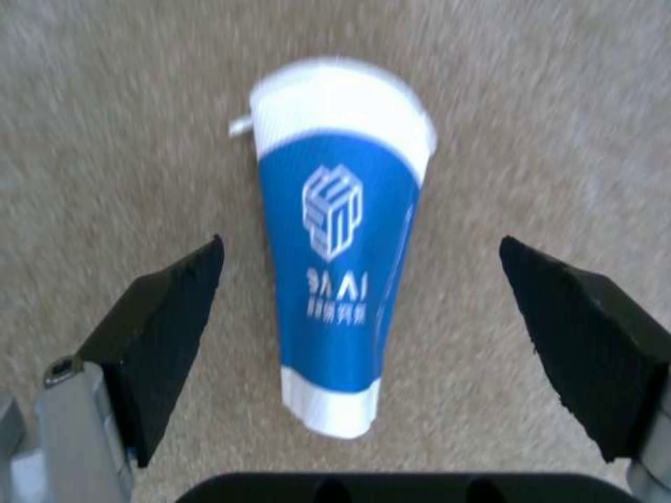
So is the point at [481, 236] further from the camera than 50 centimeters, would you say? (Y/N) N
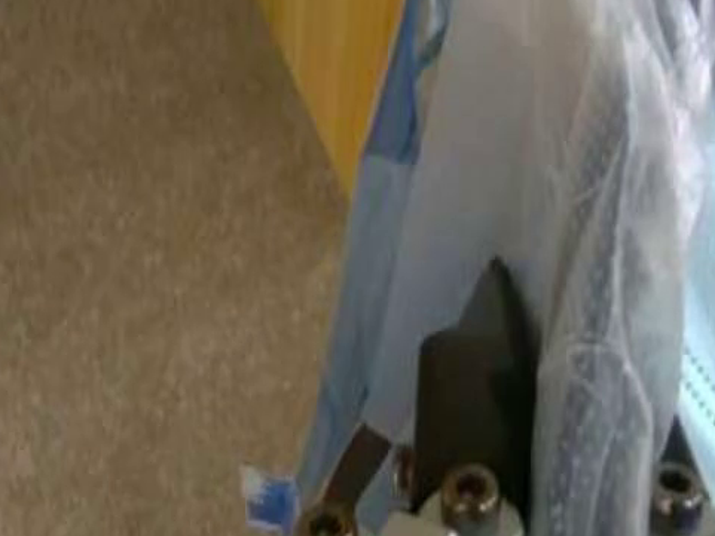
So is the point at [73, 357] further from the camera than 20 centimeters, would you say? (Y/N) Y
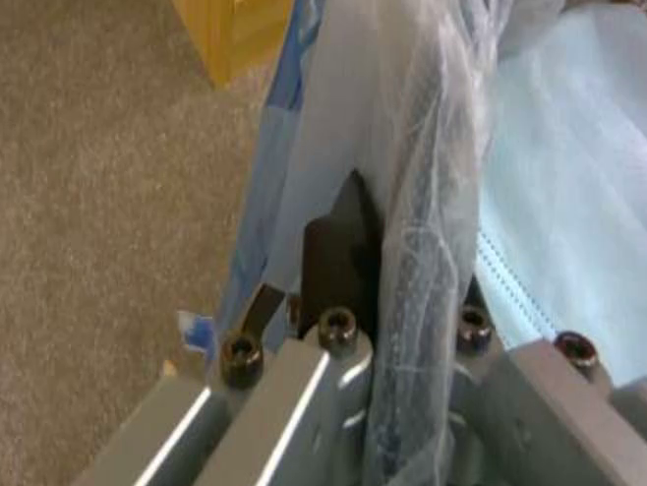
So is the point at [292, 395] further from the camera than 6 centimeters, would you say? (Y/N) Y
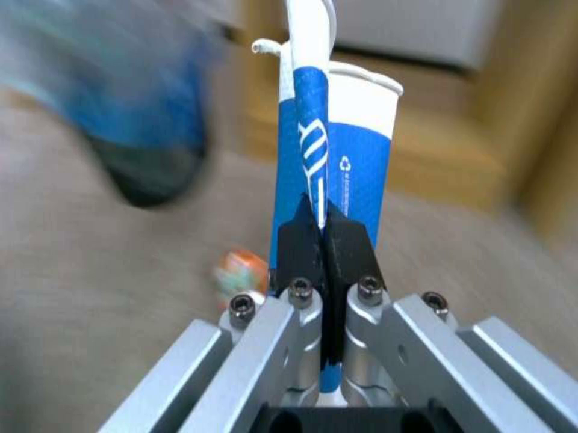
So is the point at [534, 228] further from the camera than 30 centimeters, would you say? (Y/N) Y
